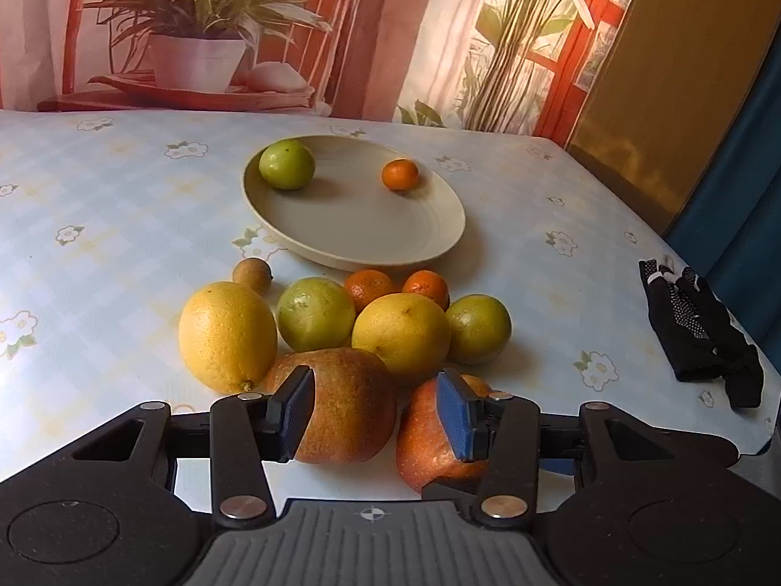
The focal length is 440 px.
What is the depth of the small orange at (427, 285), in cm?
30.0
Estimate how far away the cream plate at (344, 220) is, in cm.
37.5
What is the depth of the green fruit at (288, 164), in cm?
37.5
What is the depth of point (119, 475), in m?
0.06
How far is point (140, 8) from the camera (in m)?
0.46
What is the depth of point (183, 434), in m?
0.09
